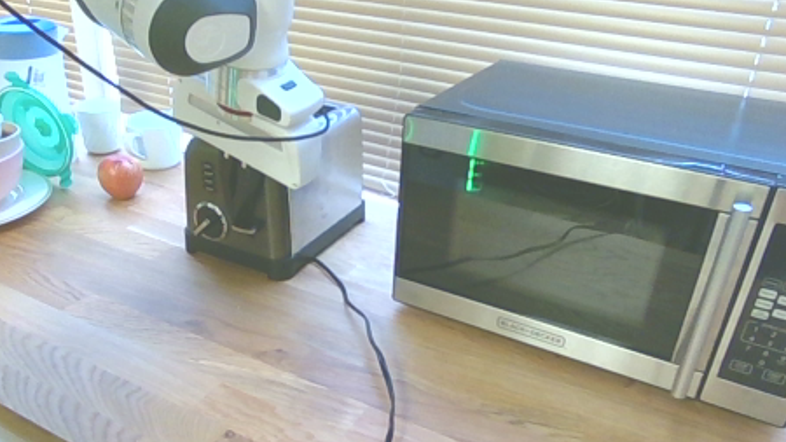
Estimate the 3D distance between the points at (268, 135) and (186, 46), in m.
0.163
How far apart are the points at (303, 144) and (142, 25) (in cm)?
19.5
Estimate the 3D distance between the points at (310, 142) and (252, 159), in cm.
8.9
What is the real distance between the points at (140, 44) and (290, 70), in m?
0.166
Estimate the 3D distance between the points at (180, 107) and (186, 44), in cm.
21.0
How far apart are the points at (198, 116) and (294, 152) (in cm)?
14.2
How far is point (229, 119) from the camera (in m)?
0.777
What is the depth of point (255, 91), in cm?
70.3
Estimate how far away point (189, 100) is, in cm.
79.9
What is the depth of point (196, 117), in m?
0.805
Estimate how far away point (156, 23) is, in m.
0.596
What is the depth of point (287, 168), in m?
0.755
